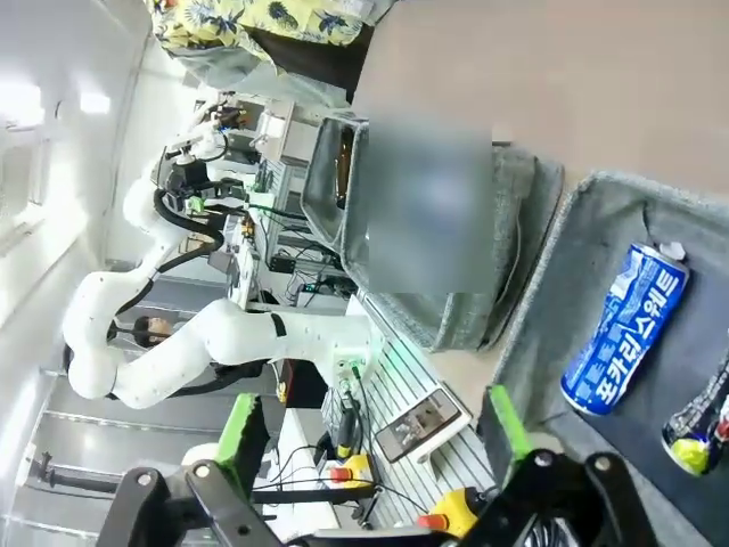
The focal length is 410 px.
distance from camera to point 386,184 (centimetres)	61.9
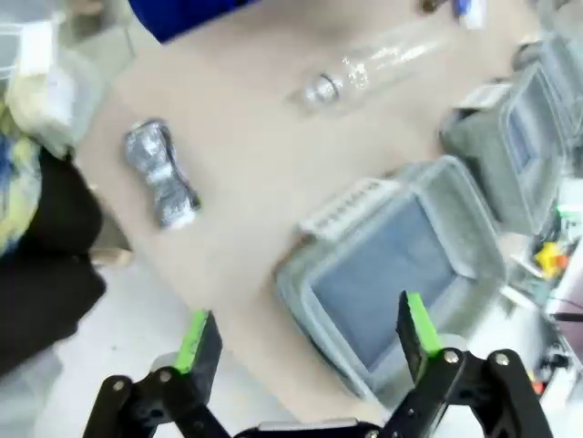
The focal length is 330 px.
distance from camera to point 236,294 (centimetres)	36.8
